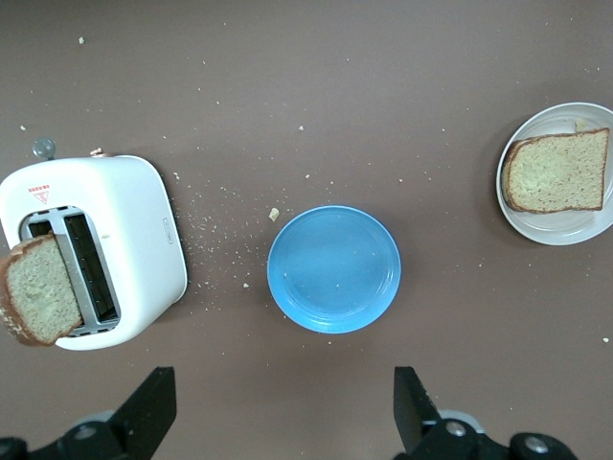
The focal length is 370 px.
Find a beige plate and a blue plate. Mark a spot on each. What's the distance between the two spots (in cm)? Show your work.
Beige plate: at (564, 224), depth ≈ 54.0 cm
Blue plate: at (332, 269), depth ≈ 56.6 cm
Gap across the image ≈ 34.6 cm
Depth gap = 56.6 − 54.0 = 2.6 cm
Total distance = √(gap across the image² + depth gap²) = √(34.6² + 2.6²) = 34.7 cm
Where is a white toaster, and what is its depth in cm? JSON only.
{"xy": [124, 231], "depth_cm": 41.7}
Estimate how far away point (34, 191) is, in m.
0.39
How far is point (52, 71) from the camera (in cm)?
52.3
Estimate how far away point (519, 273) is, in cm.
56.7
